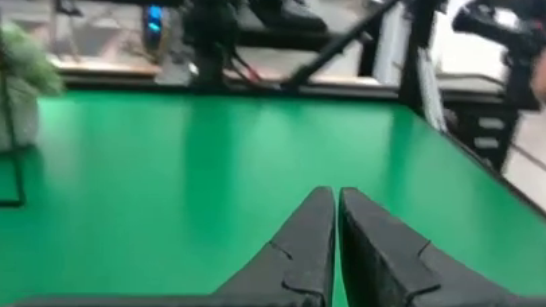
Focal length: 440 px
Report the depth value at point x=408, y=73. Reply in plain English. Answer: Its depth is about 30.4 in.
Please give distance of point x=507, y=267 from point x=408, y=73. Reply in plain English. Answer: Estimated: 18.1 in.
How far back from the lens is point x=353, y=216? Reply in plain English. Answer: 3.4 in, roughly.
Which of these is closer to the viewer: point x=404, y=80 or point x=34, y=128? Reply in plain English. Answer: Should be point x=34, y=128.
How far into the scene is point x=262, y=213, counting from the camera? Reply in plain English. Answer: It's 17.2 in away.
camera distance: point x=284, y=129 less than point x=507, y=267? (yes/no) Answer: no
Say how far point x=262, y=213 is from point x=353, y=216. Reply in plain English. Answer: Approximately 13.9 in.
